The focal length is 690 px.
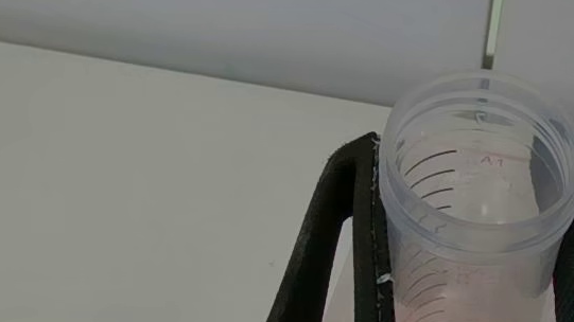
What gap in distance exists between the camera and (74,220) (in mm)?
260

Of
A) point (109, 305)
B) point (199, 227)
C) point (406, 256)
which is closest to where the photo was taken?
point (406, 256)

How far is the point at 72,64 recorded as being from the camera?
33.1 cm

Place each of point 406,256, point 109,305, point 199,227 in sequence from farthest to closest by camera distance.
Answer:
point 199,227, point 109,305, point 406,256

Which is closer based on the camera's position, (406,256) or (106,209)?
(406,256)

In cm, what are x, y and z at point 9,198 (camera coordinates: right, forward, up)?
(-9.9, 27.1, -1.4)

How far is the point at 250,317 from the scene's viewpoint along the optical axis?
0.729ft

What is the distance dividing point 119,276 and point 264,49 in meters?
0.123

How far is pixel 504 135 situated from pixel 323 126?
0.171m

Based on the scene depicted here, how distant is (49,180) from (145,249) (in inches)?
2.13

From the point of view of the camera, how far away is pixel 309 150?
0.276 meters

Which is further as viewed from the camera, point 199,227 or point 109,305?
point 199,227

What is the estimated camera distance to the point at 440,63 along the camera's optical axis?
0.286 meters

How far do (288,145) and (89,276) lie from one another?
88 mm

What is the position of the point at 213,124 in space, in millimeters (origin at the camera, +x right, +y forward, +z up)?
(-28, 292, 15)

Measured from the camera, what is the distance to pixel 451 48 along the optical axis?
27.9 cm

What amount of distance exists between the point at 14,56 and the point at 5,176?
3.16 inches

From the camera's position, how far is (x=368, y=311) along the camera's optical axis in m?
0.092

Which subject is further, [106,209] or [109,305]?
[106,209]

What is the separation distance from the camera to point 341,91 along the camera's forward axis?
31.3cm

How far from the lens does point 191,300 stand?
22.9 centimetres

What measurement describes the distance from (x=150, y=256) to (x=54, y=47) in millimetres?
154

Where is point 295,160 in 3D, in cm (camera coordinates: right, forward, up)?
(0.4, 27.4, 0.0)
